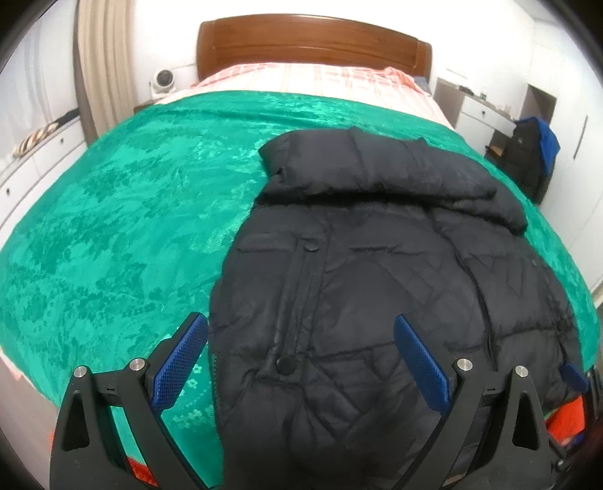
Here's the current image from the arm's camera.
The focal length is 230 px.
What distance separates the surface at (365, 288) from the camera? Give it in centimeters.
Approximately 17.3 cm.
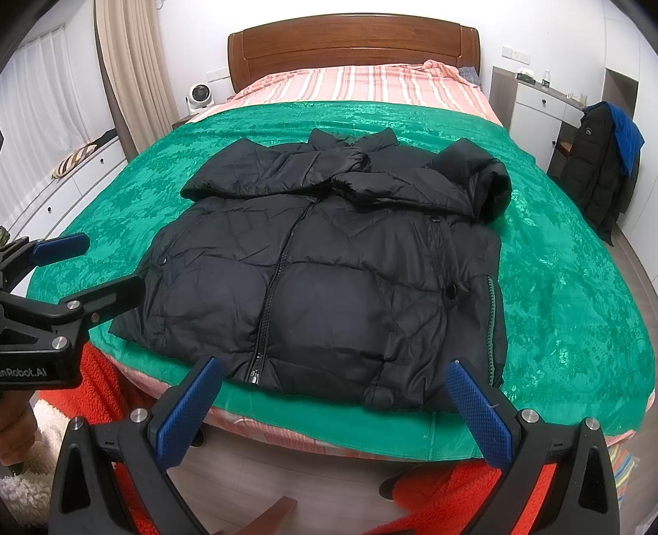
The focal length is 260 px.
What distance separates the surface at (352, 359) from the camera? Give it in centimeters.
Approximately 20.3 cm.
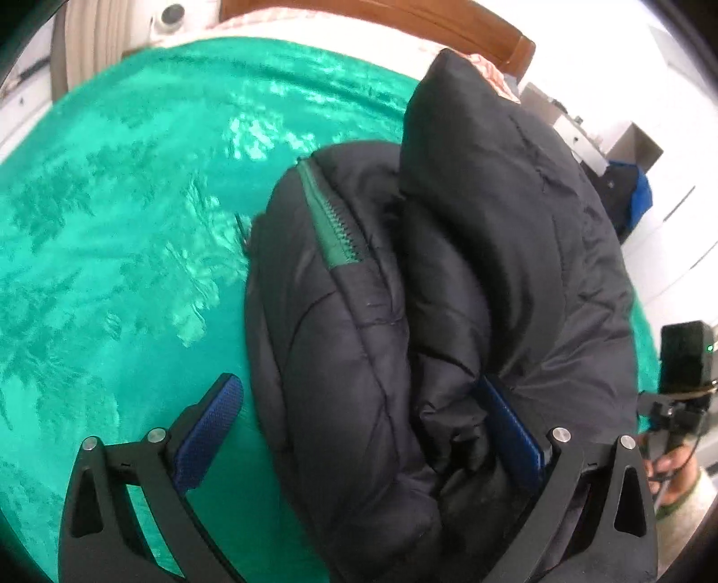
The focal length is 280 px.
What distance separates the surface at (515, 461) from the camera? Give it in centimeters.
Approximately 6.5 cm.
